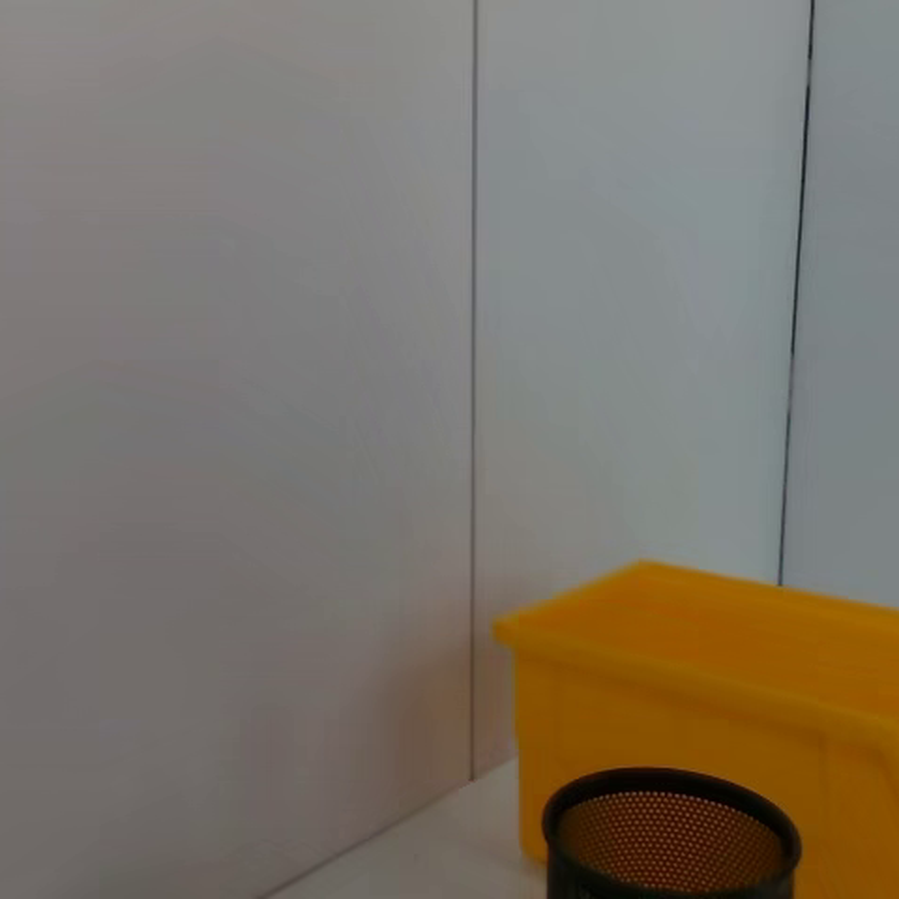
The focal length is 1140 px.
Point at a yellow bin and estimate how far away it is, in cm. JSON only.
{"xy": [759, 714], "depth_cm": 44.7}
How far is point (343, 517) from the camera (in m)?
0.53
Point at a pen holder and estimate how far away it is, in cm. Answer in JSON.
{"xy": [667, 843], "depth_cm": 41.1}
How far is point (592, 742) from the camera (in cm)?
51.0
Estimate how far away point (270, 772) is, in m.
0.51
